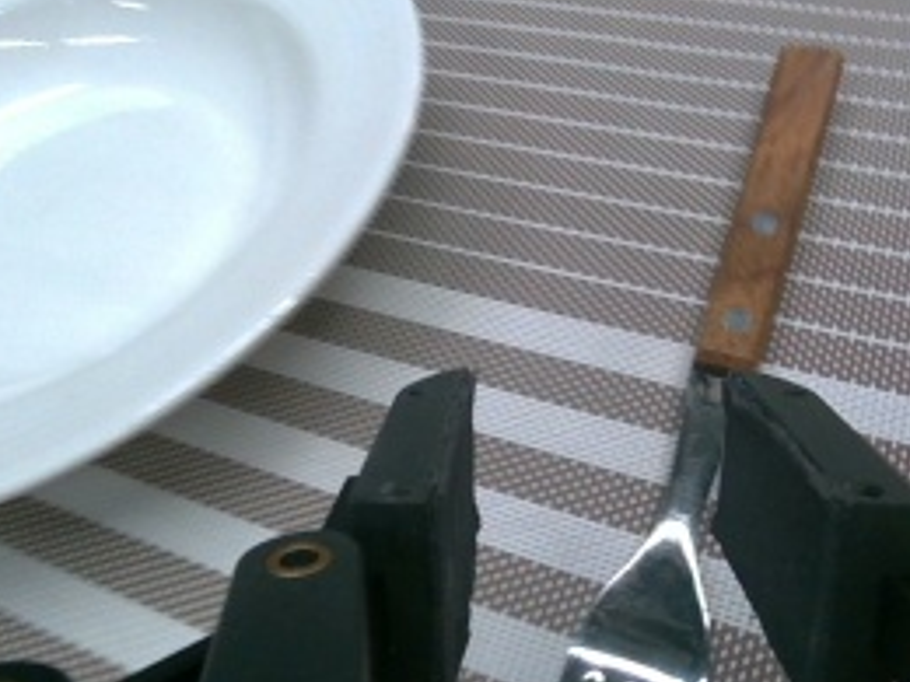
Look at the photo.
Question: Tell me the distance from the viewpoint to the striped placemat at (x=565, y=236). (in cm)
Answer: 18.2 centimetres

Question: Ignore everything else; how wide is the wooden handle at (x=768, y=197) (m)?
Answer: 0.014 metres

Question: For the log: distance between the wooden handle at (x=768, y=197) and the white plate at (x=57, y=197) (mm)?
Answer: 185 millimetres

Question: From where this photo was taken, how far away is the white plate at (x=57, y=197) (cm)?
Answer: 20.5 centimetres

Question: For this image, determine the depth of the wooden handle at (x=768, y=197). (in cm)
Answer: 16.9 centimetres

